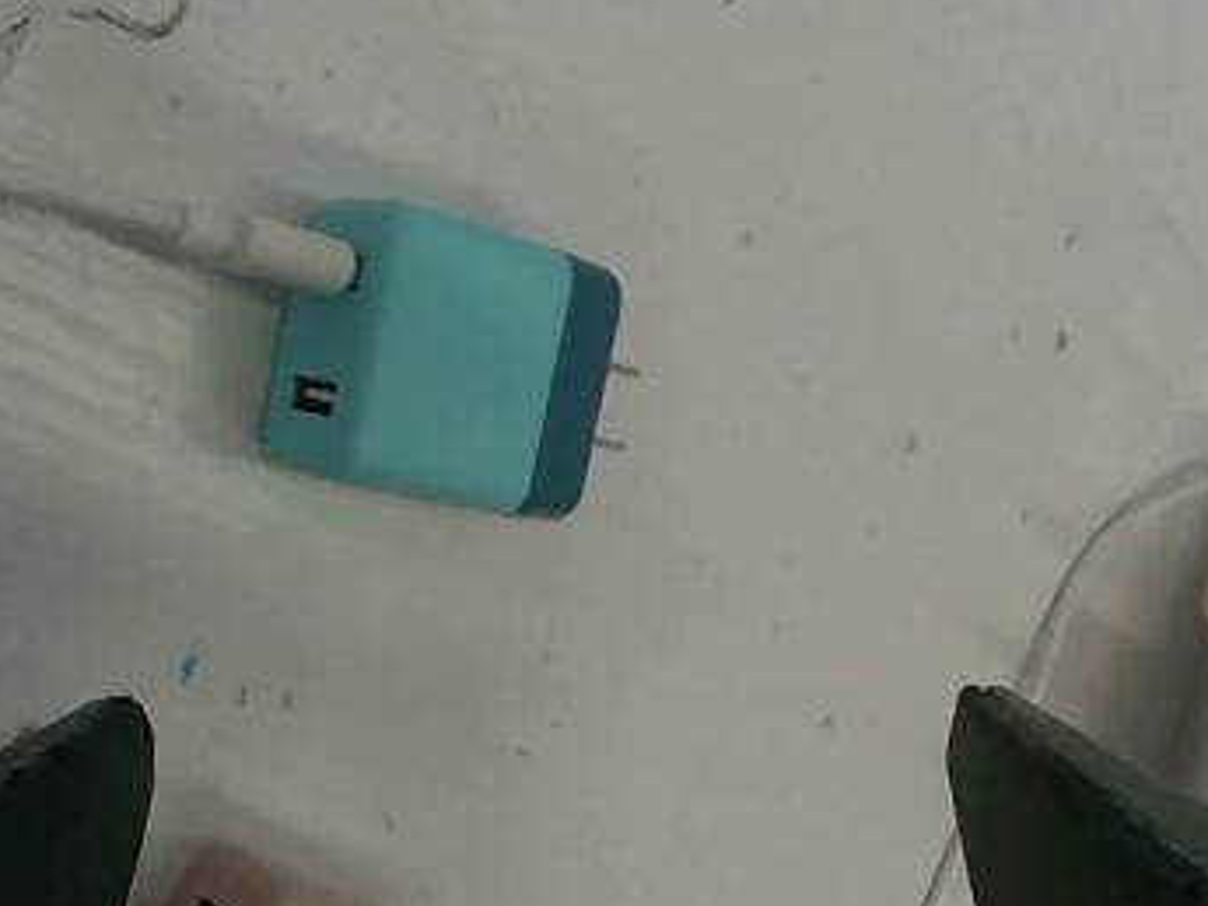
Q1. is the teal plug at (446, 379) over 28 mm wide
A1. yep

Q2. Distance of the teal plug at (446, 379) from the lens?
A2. about 193 mm

